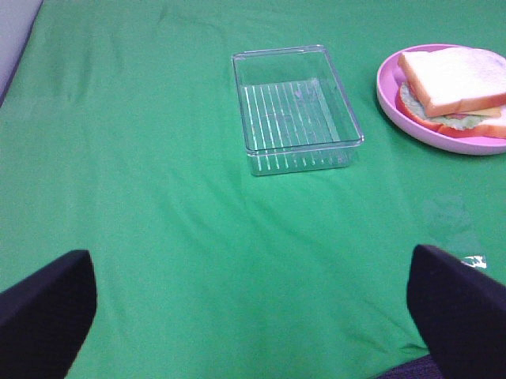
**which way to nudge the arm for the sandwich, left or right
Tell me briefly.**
Right for the sandwich.

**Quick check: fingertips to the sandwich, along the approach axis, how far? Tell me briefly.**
Around 36.9 centimetres forward.

